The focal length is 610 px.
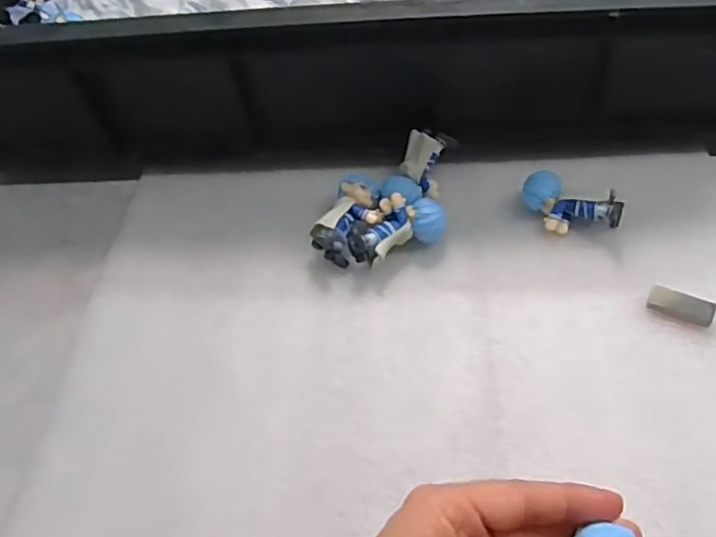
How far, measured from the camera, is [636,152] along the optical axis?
16.37 inches

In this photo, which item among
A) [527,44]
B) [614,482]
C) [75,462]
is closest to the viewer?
[614,482]

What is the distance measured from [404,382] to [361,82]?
194 mm

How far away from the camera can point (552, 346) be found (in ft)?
1.163

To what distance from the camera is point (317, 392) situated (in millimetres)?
355

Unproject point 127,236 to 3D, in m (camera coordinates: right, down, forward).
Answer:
(-0.157, -0.023, 0.426)

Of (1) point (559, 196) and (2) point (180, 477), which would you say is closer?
(2) point (180, 477)

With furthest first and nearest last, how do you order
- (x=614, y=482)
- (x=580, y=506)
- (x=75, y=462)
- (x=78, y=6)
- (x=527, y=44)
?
1. (x=78, y=6)
2. (x=527, y=44)
3. (x=75, y=462)
4. (x=614, y=482)
5. (x=580, y=506)

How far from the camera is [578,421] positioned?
0.332 meters

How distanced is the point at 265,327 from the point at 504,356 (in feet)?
0.467

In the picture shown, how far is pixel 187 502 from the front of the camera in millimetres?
332

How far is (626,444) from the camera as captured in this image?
32.3 centimetres

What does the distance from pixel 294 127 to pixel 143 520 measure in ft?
0.825

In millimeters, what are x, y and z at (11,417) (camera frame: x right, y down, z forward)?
(-196, 83, 371)

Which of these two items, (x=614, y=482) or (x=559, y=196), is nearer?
(x=614, y=482)

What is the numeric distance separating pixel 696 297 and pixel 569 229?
0.083 m

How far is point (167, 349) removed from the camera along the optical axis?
37.6cm

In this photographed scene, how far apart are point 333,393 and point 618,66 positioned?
26.2 cm

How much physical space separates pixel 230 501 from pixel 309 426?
2.05 inches

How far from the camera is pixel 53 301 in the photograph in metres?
0.405

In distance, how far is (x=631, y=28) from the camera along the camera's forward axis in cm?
34.0

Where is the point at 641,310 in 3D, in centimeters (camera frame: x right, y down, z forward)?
(16.4, 2.3, 35.4)

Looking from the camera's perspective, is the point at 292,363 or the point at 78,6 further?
the point at 78,6
